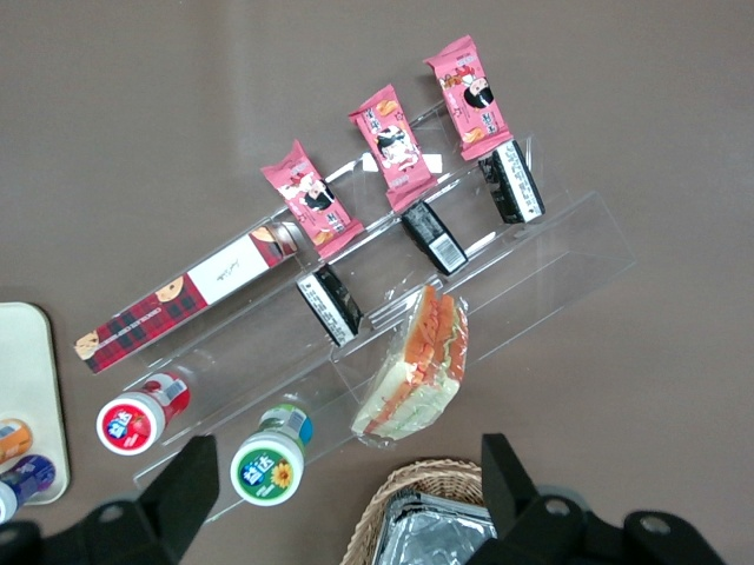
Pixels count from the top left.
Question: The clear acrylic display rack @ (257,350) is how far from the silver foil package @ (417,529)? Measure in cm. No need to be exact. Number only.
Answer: 29

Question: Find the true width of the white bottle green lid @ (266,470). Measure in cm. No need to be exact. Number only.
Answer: 5

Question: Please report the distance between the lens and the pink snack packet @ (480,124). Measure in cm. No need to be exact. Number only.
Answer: 49

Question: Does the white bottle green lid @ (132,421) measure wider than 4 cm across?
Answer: yes

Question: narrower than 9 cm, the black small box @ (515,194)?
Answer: yes

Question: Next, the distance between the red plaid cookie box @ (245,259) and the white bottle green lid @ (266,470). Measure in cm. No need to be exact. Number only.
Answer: 20

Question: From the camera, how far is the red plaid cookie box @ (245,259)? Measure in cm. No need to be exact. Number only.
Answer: 46

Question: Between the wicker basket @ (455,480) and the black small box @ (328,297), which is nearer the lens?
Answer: black small box

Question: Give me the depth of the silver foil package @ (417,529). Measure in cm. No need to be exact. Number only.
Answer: 53

